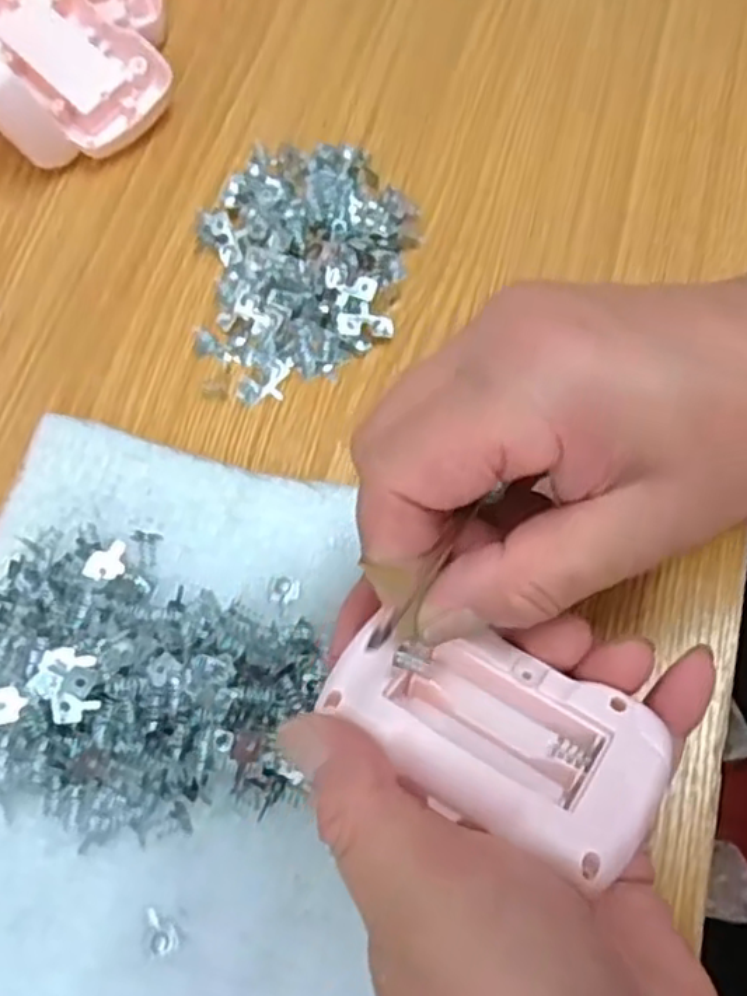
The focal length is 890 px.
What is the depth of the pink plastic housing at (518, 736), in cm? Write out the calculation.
Edge pixels: (336, 660), (654, 827)
True size ≈ 9.1 cm
Size in the image = √((654 − 336)² + (827 − 660)²) = 359 px
Depth = focal length × true size / size in the image = 890 × 9.1 / 359 = 22.6 cm
